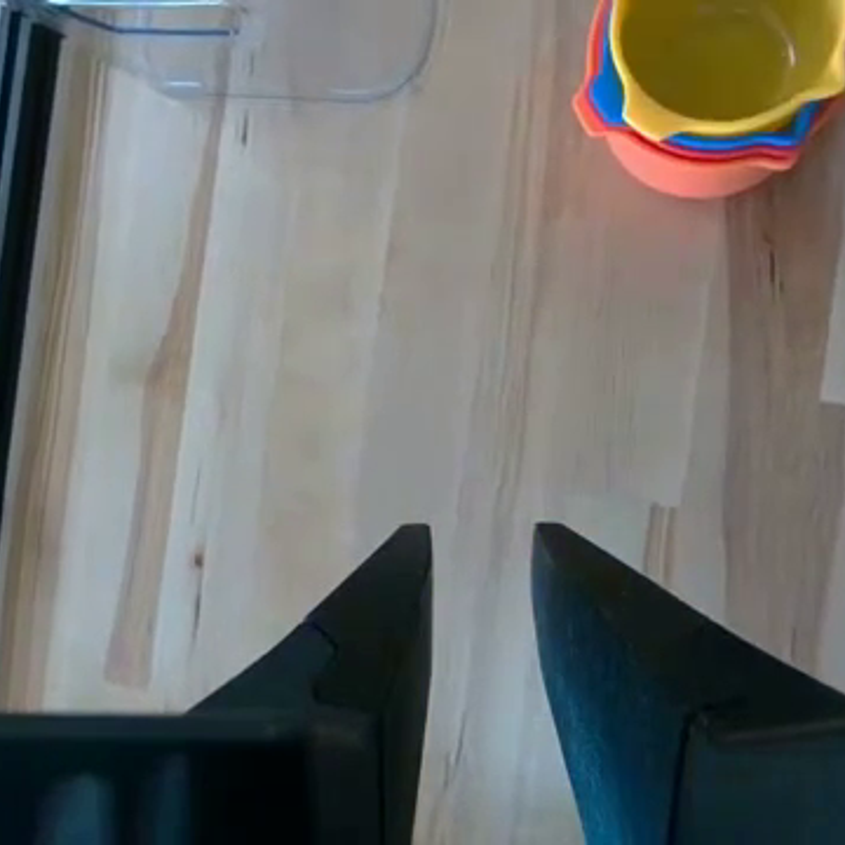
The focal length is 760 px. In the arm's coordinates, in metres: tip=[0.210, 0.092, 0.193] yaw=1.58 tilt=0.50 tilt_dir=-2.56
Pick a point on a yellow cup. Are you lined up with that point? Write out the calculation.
Yellow cup: pixel (726, 62)
Going straight down, the gripper lands at: (593, 509)
Offset right in the picture ≈ 0.051 m
Offset up in the picture ≈ 0.155 m
Picture right, in the arm's axes = (cos(yaw), sin(yaw)) = (cos(1.58), sin(1.58)) = (-0.009, 1.000)
Picture up, in the arm's axes = (-sin(yaw), cos(yaw)) = (-1.000, -0.009)
Move = offset right × picture right + offset up × picture up = 0.051 × (-0.009, 1.000) + 0.155 × (-1.000, -0.009) = (-0.155, 0.050) m
Goal = tip + move = (0.210, 0.092) + (-0.155, 0.050) = (0.055, 0.142) m
Length of the move = √((-0.155)² + 0.050²) = 0.163 m
Lined up (within 0.02 m)? 0.163 ≥ 0.02, so no
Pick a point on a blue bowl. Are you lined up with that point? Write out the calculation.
Blue bowl: pixel (606, 90)
Going straight down, the gripper lands at: (593, 509)
Offset right in the picture ≈ 0.012 m
Offset up in the picture ≈ 0.141 m
Picture right, in the arm's axes = (cos(yaw), sin(yaw)) = (cos(1.58), sin(1.58)) = (-0.009, 1.000)
Picture up, in the arm's axes = (-sin(yaw), cos(yaw)) = (-1.000, -0.009)
Move = offset right × picture right + offset up × picture up = 0.012 × (-0.009, 1.000) + 0.141 × (-1.000, -0.009) = (-0.141, 0.011) m
Goal = tip + move = (0.210, 0.092) + (-0.141, 0.011) = (0.069, 0.103) m
Length of the move = √((-0.141)² + 0.011²) = 0.141 m
Lined up (within 0.02 m)? 0.141 ≥ 0.02, so no
